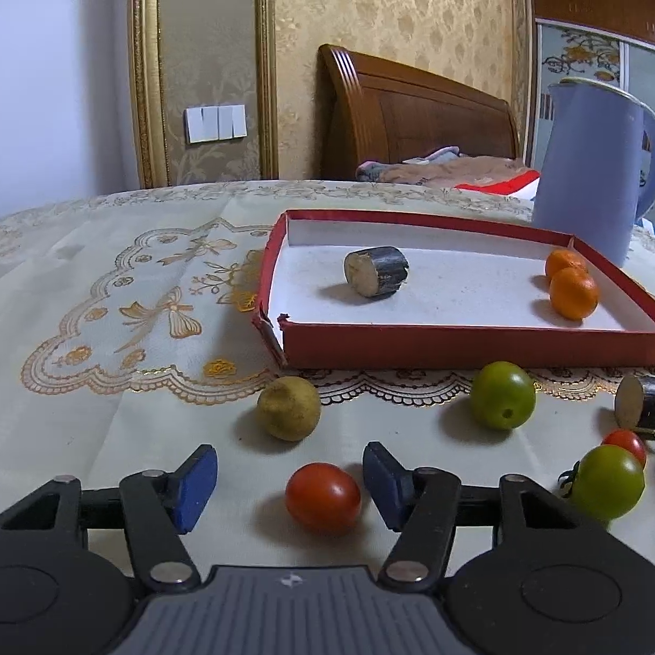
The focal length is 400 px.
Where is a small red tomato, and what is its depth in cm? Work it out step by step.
Position in the image: (322, 496)
Edge pixels: (285, 493), (360, 502)
Span in the image = sqrt((360 - 285)^2 + (502 - 493)^2) = 76 px
Actual span ≈ 2.7 cm
Distance = focal length * actual span / span in the image = 400 * 2.7 / 76 = 14.2 cm
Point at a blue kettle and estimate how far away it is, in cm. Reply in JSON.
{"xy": [590, 195], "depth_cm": 35.8}
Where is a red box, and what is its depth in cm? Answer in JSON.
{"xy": [471, 304], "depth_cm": 28.4}
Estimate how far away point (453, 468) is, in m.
0.167
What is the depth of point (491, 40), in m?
1.662
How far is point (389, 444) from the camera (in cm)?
18.0
